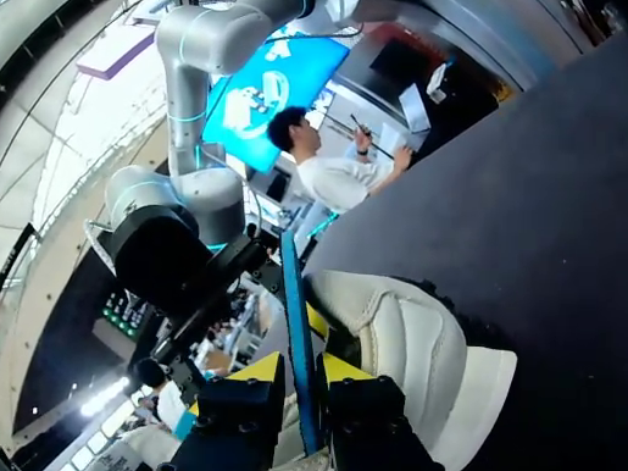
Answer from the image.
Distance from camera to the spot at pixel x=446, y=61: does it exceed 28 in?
Yes

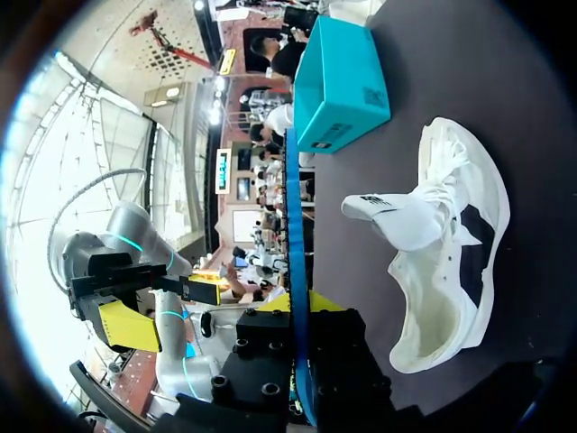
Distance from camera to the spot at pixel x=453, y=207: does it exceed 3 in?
Yes

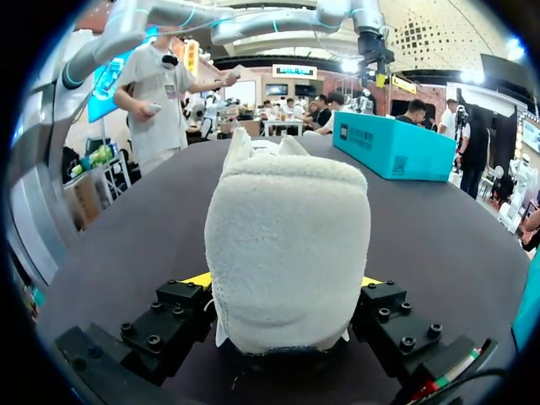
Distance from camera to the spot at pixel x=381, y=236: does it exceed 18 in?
No

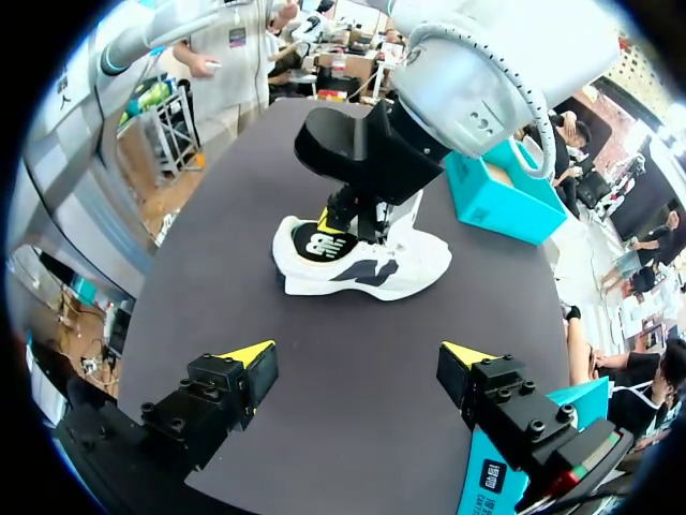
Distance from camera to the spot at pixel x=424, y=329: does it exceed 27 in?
No

